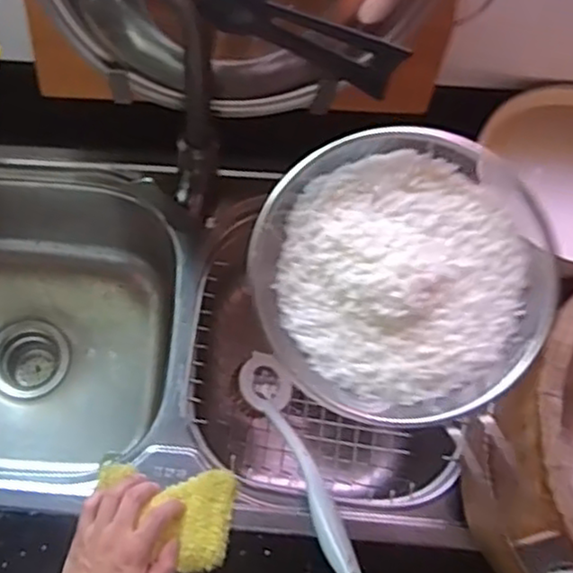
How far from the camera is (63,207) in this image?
92.8cm

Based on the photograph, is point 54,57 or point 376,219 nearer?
point 376,219

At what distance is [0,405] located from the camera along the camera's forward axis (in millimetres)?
865

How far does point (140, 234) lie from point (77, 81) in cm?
29.3

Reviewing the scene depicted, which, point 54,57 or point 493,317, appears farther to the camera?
point 54,57

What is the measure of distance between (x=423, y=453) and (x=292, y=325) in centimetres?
37.2

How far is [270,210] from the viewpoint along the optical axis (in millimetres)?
536

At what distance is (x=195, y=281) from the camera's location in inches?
31.02

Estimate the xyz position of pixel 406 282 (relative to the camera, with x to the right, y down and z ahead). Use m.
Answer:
(0.083, -0.003, 0.544)

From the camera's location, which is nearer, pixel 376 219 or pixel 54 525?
pixel 376 219

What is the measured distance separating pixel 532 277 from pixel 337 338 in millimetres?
146

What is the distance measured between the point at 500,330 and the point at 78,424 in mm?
569

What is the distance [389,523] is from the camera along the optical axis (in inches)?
27.54

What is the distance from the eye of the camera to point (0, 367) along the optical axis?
0.908 meters

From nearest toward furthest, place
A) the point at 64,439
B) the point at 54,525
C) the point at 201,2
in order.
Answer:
1. the point at 201,2
2. the point at 54,525
3. the point at 64,439

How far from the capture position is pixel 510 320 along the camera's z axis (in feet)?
1.830

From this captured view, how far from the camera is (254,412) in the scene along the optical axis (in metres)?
0.805

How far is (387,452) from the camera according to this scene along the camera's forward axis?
87.5 cm

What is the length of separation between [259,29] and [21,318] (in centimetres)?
58.0

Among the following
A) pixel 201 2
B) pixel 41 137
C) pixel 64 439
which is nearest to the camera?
pixel 201 2

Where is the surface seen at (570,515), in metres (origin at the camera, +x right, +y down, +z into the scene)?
(0.177, 0.148, 0.490)

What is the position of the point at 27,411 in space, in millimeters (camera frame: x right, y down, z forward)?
(-340, 164, 879)

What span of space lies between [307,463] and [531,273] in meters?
0.285
